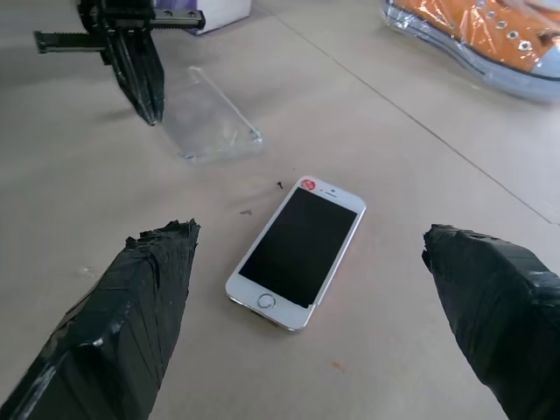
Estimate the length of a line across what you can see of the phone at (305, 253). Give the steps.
Actual size ≈ 5.5 cm
Opposite edges: (261, 231), (336, 269)
Size in the image = √((336 − 261)² + (269 − 231)²) = 84 px
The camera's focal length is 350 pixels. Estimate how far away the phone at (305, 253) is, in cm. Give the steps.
Distance from the camera = focal length × actual size / size in the image = 350 × 5.5 / 84 = 22.9 cm
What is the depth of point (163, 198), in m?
0.250
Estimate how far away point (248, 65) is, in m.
0.370
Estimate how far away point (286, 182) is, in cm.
27.1
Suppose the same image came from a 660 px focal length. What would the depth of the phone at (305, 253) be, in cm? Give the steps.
Distance from the camera = focal length × actual size / size in the image = 660 × 5.5 / 84 = 43.2 cm
